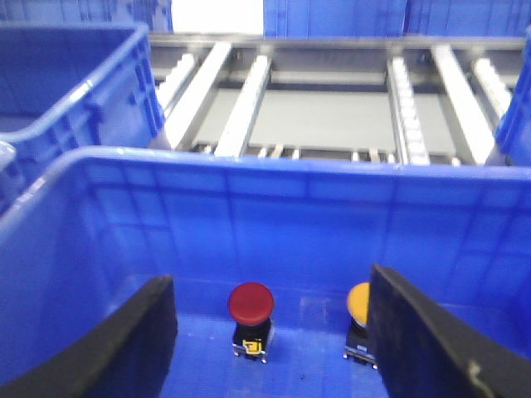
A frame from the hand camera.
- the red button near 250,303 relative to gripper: left 15 millimetres, down 135 millimetres, forward 185 millimetres
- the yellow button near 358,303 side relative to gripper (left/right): right
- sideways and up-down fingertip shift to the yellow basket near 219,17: not found
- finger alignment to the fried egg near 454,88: no fried egg visible
